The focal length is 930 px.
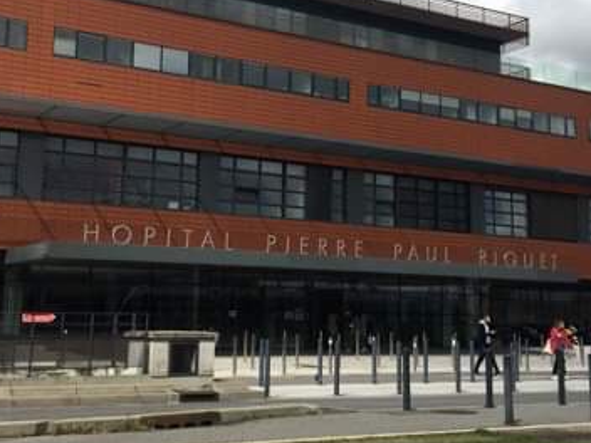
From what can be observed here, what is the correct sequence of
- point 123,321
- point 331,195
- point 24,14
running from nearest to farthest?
1. point 123,321
2. point 24,14
3. point 331,195

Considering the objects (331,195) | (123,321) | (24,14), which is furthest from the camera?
(331,195)

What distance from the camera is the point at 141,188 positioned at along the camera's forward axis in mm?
37113

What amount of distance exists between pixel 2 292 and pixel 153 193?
6.86m

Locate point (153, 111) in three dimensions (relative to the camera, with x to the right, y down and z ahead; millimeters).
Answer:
(-5679, -4405, 37210)

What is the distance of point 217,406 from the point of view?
55.2ft

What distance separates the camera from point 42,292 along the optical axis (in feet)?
111

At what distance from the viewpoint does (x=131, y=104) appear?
1448 inches

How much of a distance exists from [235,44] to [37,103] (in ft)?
31.4

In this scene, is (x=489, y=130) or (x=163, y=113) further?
(x=489, y=130)

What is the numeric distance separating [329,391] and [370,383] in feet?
11.7

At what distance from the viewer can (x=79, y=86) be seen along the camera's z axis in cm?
3578

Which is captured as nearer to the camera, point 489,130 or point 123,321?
point 123,321

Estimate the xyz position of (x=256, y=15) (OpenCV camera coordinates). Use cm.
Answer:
(-186, -969, 4356)

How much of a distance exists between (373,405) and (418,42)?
34129 millimetres

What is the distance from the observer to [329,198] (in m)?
41.9

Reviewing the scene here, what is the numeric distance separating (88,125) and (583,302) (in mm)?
29584

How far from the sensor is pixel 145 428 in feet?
44.2

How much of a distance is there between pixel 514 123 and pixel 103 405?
114 ft

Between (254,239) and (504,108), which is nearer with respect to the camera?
(254,239)

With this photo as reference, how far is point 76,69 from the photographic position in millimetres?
35870

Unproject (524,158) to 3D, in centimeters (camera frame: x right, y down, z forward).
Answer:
(1183, -326, 4814)

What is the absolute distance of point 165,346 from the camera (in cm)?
2240
